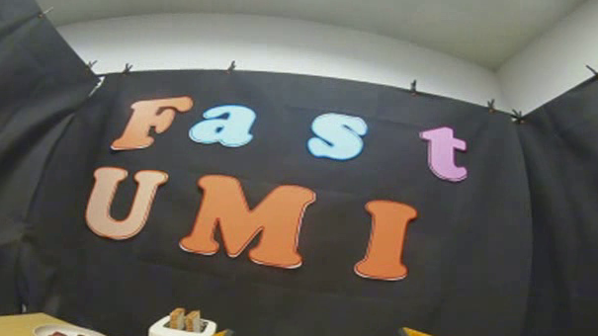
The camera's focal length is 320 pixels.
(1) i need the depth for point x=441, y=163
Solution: 1.1 m.
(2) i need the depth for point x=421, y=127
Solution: 1.2 m.
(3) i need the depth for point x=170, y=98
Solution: 1.2 m.
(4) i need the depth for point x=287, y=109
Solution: 1.2 m.
